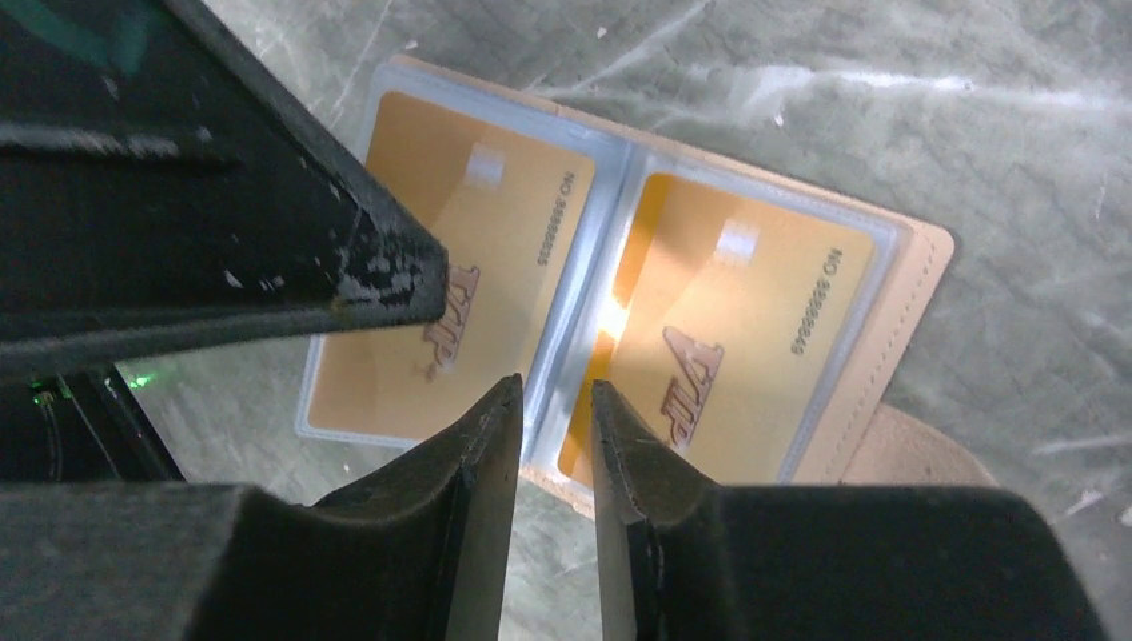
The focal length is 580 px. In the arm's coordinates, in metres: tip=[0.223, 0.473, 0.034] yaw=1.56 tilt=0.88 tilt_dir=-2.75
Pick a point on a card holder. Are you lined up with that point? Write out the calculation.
Card holder: at (733, 297)
Going straight down, the gripper lands at: (575, 382)
Gap right in the image ≈ 0.042 m
Gap up in the image ≈ 0.024 m
Image right, in the arm's axes = (cos(yaw), sin(yaw)) = (cos(1.56), sin(1.56)) = (0.011, 1.000)
Image up, in the arm's axes = (-sin(yaw), cos(yaw)) = (-1.000, 0.011)
Move = gap right × image right + gap up × image up = 0.042 × (0.011, 1.000) + 0.024 × (-1.000, 0.011) = (-0.024, 0.042) m
Target = tip + move = (0.223, 0.473) + (-0.024, 0.042) = (0.199, 0.515) m
Distance to move = √((-0.024)² + 0.042²) = 0.048 m
Lined up (within 0.02 m)? 0.048 ≥ 0.02, so no
